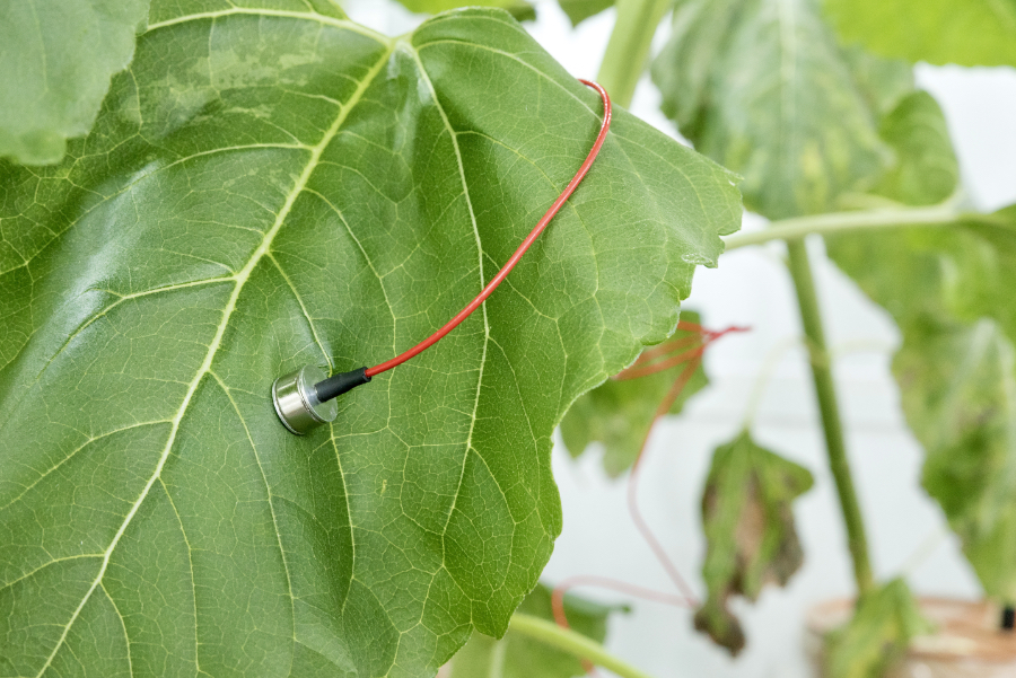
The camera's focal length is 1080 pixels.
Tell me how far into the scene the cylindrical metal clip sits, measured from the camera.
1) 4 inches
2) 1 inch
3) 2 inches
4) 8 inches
4)
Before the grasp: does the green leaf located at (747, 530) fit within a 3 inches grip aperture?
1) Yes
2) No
1)
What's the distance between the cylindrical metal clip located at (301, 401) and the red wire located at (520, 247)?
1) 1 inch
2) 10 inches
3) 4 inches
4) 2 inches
4)
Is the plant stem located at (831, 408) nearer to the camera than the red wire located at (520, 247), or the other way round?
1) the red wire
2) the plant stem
1)
